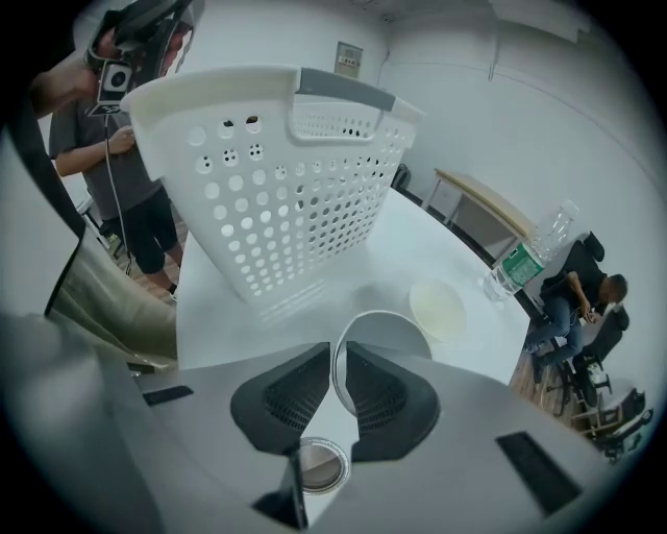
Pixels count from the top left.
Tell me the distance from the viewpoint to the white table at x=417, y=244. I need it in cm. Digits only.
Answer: 32.0
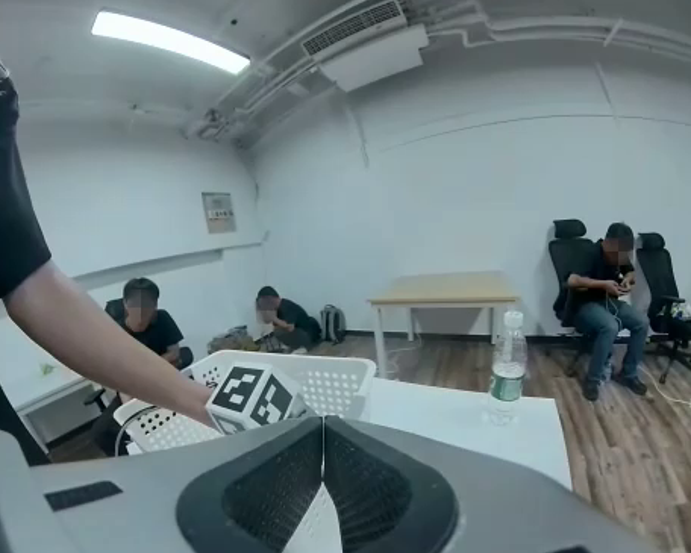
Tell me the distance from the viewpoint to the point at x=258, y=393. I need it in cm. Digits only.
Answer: 19.8
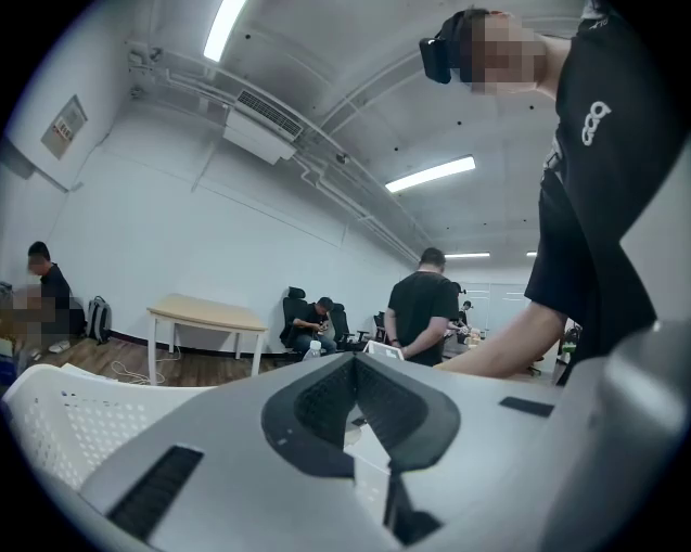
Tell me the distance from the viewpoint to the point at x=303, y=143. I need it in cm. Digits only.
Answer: 200.9
